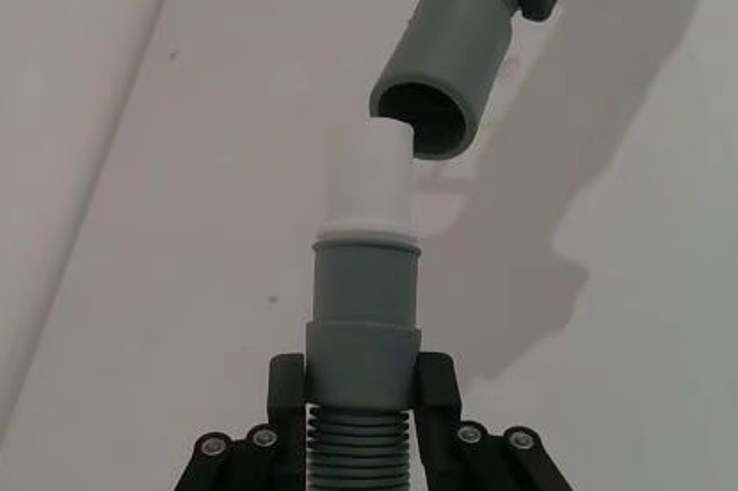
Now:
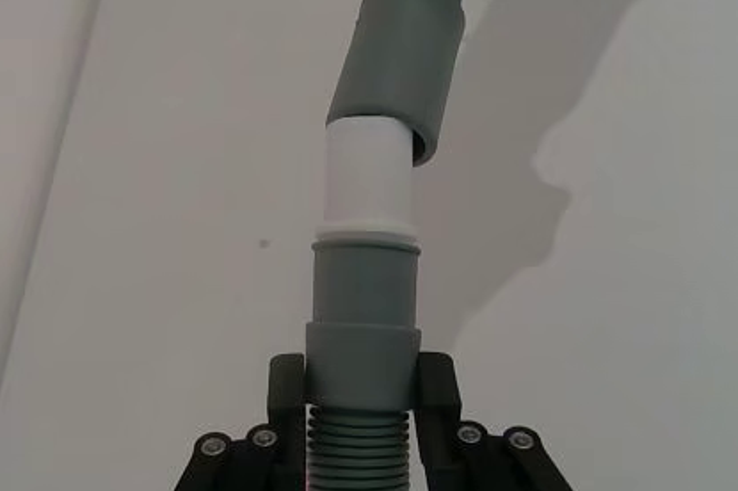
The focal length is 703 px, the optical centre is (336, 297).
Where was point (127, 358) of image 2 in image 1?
[137, 396]
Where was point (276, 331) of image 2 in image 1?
hidden
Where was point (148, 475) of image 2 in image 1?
out of view
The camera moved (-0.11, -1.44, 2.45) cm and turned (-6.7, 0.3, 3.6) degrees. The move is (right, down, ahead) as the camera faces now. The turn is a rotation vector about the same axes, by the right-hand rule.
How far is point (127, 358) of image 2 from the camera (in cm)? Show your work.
In image 1: (137, 396)
Lens distortion: small
Without the rotation = (137, 396) rotated by (6.7, -0.3, -3.6) degrees = (139, 326)
Shift in y = 326 - 358 = -32 px
Pixels from centre = 326 - 297 = 29 px
Depth = (focal length × move down - pixels from centre × move ahead) / shift = (703 × (-1.44) - 29 × 2.45) / (-32) = (-1012.32 - 71.05) / (-32) = -1083.37 / (-32) = 33.9 cm
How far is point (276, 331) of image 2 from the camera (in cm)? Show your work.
In image 1: hidden, so can't triangulate
Depth by eye ≈ 31.5 cm
